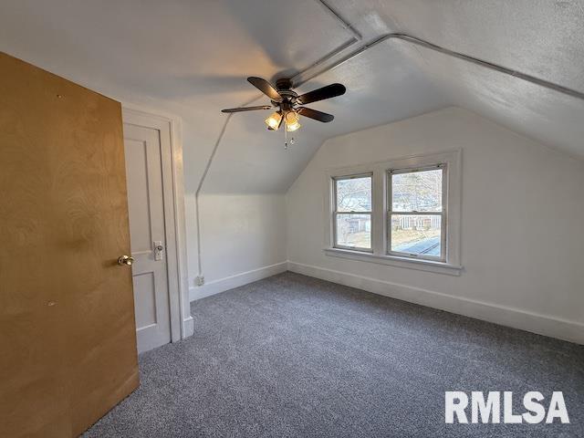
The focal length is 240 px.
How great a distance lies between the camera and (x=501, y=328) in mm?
2371

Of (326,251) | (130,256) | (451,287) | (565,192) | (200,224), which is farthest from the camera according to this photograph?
(326,251)

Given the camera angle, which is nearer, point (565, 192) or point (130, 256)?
point (130, 256)

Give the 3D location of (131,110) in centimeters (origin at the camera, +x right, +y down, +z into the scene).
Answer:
(-132, -89, 195)

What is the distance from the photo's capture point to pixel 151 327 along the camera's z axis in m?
2.12

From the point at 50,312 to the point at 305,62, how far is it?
2.20 meters

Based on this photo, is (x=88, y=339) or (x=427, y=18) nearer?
(x=427, y=18)

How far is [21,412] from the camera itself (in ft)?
3.64

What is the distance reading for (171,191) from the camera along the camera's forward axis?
2.20 meters

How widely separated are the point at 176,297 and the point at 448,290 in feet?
9.79

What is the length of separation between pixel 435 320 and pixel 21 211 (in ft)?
11.1

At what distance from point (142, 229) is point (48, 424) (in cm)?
128

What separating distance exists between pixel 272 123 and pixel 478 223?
2409 mm

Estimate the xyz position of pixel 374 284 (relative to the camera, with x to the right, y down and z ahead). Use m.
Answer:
(1.18, 0.93, 3.39)

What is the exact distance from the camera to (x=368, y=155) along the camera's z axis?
3.34m

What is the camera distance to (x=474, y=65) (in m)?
1.32

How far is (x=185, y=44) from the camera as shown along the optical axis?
4.97 feet

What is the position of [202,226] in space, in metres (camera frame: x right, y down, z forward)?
(-1.27, 0.11, 3.35)

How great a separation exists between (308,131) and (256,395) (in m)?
3.02

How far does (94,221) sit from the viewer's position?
142 cm

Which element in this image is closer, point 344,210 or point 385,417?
point 385,417

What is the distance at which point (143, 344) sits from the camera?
2080mm

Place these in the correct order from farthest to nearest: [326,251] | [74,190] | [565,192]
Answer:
[326,251] → [565,192] → [74,190]
